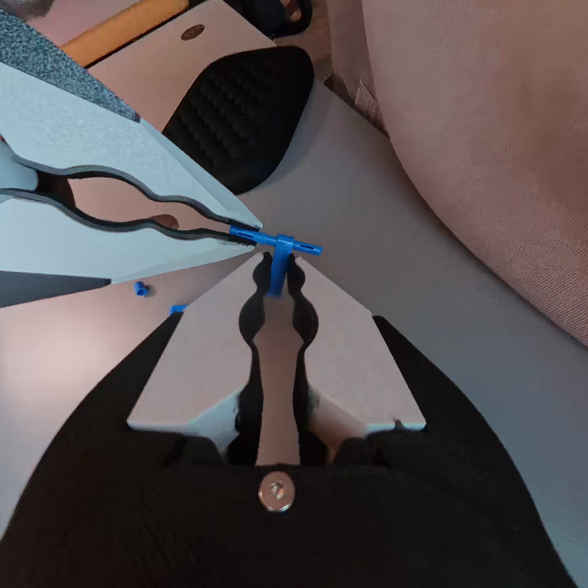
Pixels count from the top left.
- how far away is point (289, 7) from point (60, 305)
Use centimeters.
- 233.7 cm
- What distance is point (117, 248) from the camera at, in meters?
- 0.109 m
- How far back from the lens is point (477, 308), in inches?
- 6.4 in
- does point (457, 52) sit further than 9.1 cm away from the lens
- yes
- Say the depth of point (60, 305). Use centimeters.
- 22.9 cm
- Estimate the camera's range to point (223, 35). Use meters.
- 0.364 m
